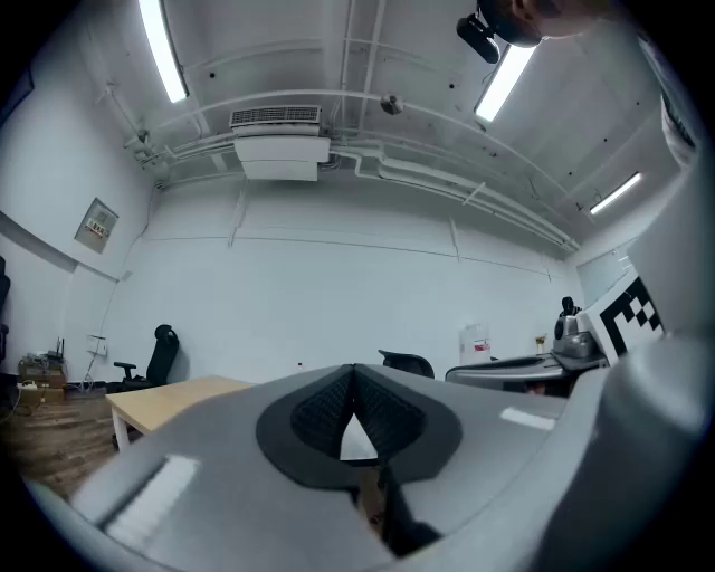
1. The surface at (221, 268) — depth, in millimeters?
1488 millimeters
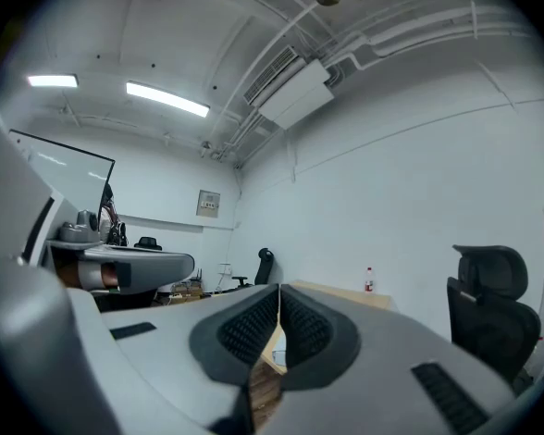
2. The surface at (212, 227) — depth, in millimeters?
2960 millimeters
